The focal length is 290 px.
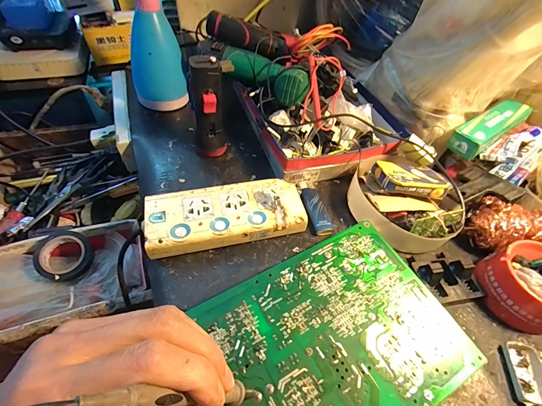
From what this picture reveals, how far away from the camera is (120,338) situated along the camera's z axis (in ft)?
0.478

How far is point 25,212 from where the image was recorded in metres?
0.458

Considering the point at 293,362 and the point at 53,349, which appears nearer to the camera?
the point at 53,349

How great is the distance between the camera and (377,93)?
0.450m

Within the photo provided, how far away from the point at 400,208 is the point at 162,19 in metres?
0.408

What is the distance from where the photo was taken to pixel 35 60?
0.516 meters

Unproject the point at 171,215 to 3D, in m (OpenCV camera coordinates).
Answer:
(-0.106, 0.014, 0.311)

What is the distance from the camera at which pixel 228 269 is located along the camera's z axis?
31.0 cm

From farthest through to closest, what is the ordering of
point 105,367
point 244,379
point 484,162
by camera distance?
point 484,162
point 244,379
point 105,367

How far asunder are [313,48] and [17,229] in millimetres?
510

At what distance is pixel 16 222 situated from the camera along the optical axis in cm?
43.3

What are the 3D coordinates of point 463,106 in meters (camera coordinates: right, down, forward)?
(0.250, -0.126, 0.376)

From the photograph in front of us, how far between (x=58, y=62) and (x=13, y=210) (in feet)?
0.868

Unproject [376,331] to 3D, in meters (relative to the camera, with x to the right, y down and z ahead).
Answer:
(0.090, 0.111, 0.249)

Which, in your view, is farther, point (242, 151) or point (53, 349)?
point (242, 151)

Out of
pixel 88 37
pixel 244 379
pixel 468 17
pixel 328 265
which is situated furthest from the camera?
pixel 88 37

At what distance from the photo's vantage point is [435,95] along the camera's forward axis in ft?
1.216

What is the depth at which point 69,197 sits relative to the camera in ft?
1.576

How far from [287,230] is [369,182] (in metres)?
0.126

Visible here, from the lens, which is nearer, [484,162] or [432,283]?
[432,283]

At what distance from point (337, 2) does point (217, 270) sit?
53.7cm

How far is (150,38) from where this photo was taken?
0.403m

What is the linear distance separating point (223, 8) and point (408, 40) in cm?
33.1
